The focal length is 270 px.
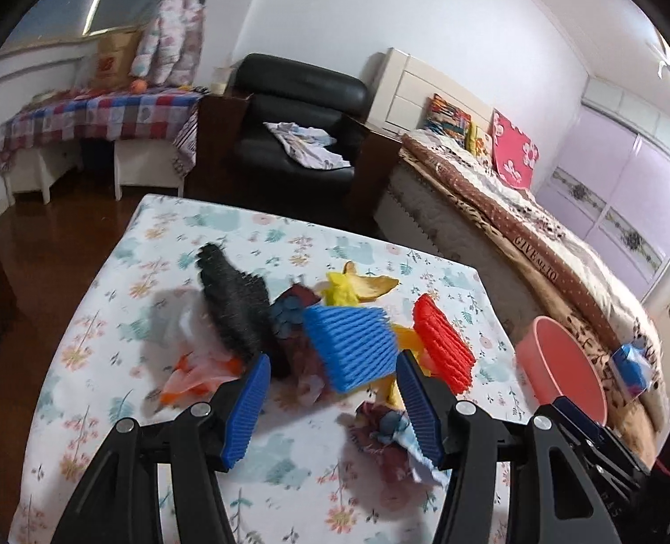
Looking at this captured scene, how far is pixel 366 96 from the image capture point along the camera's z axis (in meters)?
1.507

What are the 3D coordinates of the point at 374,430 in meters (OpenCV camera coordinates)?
(0.028, 0.113, 0.171)

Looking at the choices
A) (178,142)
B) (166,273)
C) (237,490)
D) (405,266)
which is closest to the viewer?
(237,490)

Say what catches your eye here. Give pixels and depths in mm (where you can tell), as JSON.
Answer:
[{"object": "dark patterned wrapper", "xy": [292, 315], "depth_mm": 187}, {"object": "orange scrap", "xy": [190, 377], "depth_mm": 140}, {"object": "crumpled wrapper", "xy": [381, 435], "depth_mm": 162}, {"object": "black foam net", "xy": [235, 304]}]

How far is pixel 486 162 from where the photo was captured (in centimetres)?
175.2

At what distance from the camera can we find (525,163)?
2.006 metres

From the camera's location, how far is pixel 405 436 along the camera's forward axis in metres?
0.146

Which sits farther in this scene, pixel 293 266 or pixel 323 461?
pixel 293 266

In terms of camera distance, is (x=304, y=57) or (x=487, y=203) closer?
(x=487, y=203)

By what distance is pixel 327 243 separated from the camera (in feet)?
1.152

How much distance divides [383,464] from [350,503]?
0.038m

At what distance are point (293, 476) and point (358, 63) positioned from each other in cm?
200.8

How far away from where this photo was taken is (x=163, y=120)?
84.7 centimetres

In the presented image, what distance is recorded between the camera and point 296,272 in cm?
29.8

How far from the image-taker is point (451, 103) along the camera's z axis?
1592mm

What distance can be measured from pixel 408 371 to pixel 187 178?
4.088ft

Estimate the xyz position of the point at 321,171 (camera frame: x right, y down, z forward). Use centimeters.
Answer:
(-5.8, -43.5, 112.8)

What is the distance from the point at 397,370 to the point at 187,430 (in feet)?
0.290
